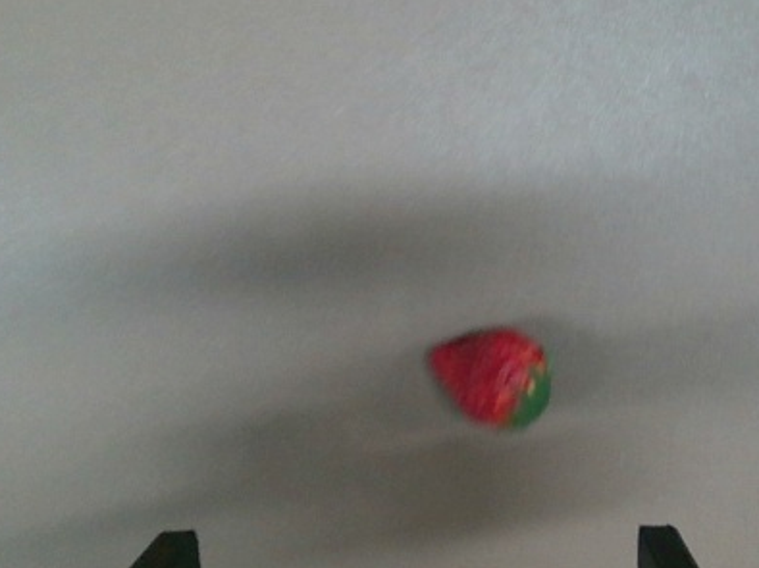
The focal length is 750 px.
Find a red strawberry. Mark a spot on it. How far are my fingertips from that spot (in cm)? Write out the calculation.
Where the fingertips would meet: at (422, 549), depth ~ 16.4 cm
Red strawberry: at (494, 372), depth ~ 24.1 cm
Ahead = object depth - fingertip depth = 24.1 - 16.4 = 7.7 cm
Right of the fingertips ~ 1.8 cm
Down from the fingertips ~ -2.9 cm
Total distance = sqrt(ahead**2 + right**2 + down**2) = sqrt(7.7**2 + 1.8**2 + (-2.9)**2) = 8.4 cm
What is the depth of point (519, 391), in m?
0.241
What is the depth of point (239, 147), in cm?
23.8
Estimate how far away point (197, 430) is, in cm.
25.3
